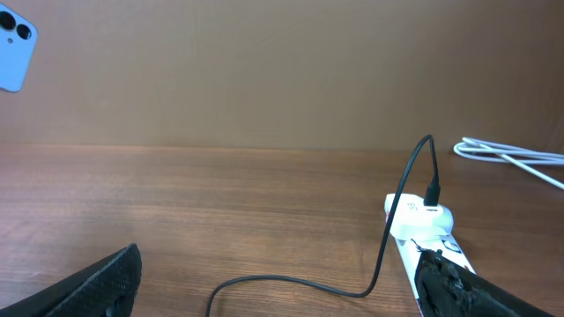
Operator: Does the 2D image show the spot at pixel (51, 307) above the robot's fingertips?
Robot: No.
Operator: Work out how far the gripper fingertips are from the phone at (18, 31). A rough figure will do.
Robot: 312 millimetres.
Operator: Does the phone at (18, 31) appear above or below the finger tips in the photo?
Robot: Above.
